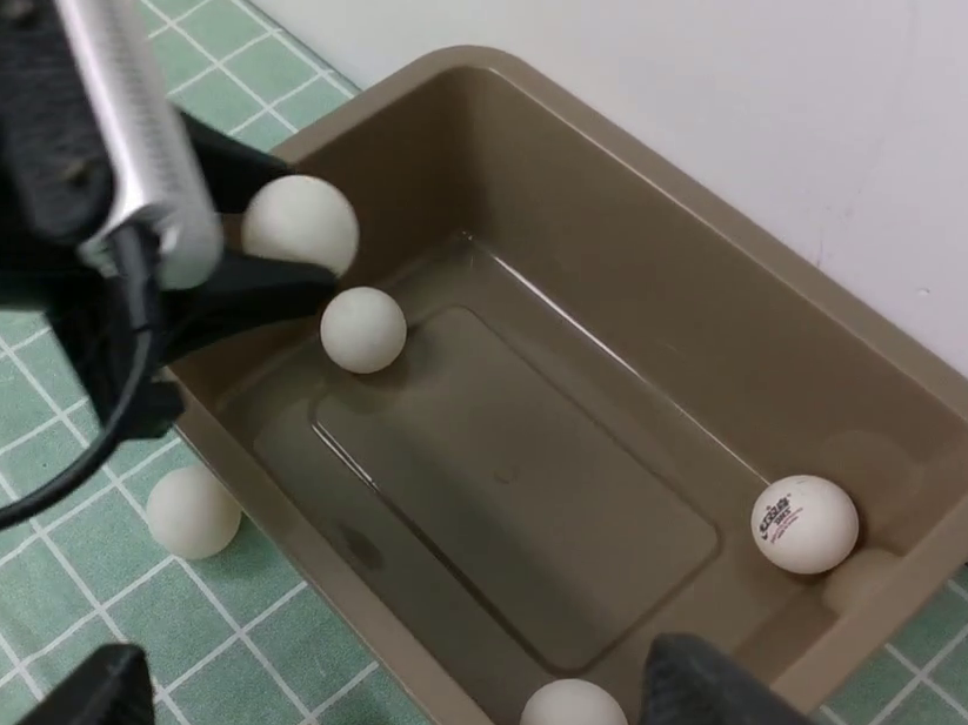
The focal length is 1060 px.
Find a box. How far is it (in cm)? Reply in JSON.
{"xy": [501, 491], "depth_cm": 47.2}
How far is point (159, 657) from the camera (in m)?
0.448
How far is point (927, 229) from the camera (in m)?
0.361
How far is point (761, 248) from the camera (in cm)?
41.4
